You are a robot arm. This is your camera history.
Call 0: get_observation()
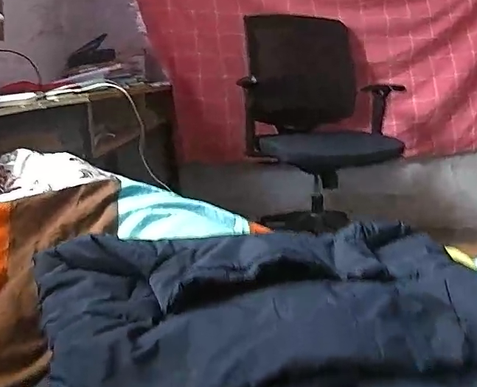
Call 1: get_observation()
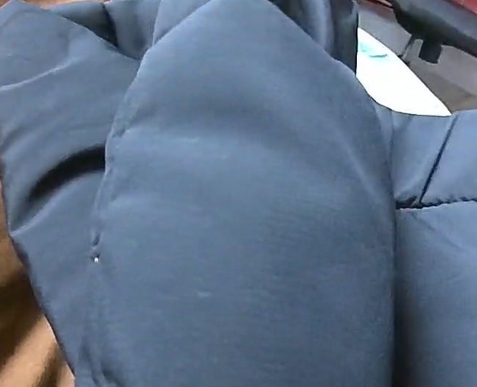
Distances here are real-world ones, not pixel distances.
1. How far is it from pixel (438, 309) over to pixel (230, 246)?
~9 centimeters.
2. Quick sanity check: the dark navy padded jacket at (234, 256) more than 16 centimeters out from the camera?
No.
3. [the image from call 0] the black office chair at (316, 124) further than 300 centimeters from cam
No.
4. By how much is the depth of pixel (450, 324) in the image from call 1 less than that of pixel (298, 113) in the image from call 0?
164 centimeters.
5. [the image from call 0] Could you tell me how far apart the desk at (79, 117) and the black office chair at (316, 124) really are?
~112 centimeters.
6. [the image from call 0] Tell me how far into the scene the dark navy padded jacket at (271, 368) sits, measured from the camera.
~31 centimeters.
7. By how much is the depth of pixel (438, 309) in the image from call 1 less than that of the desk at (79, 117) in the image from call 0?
78 centimeters.
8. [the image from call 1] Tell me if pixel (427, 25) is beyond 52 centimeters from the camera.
Yes.
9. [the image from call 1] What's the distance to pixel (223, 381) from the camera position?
~6 centimeters.
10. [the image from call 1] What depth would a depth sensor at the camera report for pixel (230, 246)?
~7 centimeters.
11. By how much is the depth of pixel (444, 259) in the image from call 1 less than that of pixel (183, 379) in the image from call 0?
18 centimeters.
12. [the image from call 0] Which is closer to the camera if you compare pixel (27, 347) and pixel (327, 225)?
Pixel (27, 347).
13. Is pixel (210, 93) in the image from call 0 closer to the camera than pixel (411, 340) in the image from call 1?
No.
